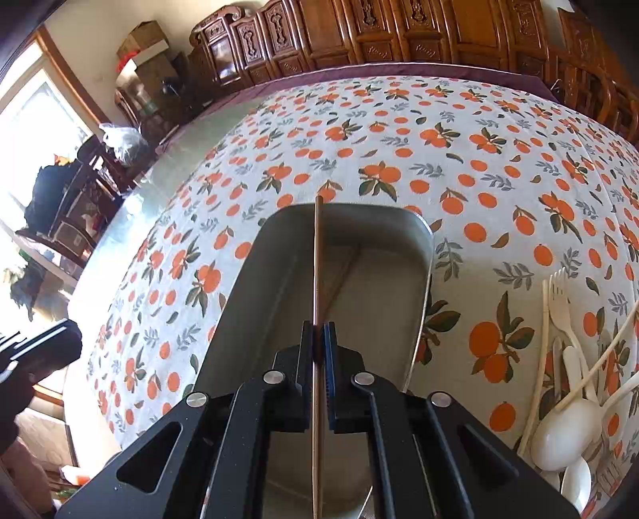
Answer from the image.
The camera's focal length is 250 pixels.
Straight-line distance, the surface at <464, 208> to the surface at <371, 419>? Answer in inches. 8.1in
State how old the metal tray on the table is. The photo can't tell me how old the metal tray is.
What's the depth to the surface at <371, 419>? Answer in inches. 2.6in
More than 6in between the camera and the orange-patterned tablecloth at <399, 140>? (yes/no) yes
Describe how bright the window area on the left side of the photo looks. It is very bright and looks overexposed.
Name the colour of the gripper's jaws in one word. Black
How far is the surface at <308, 168> from me, looking through this camera? Answer in inches. 11.6in
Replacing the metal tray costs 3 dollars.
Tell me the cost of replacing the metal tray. Replacing the metal tray costs 3 dollars.
